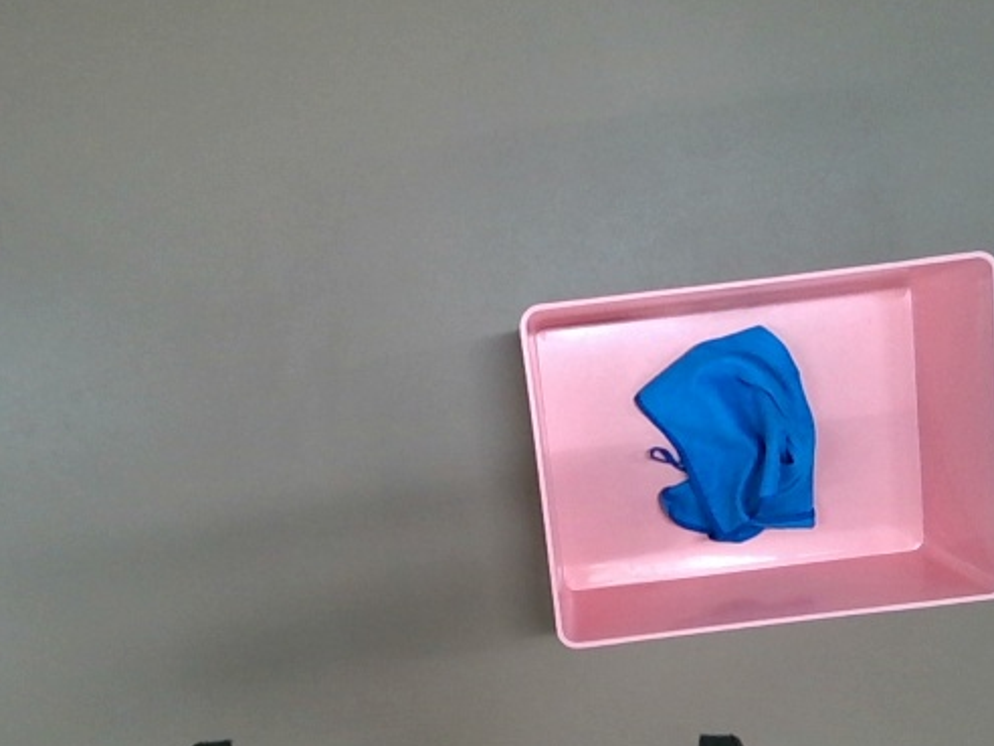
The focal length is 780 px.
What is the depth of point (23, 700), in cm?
67.3
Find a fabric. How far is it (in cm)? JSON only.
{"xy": [728, 405], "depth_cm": 60.4}
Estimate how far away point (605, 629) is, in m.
0.582
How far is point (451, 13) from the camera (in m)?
0.579
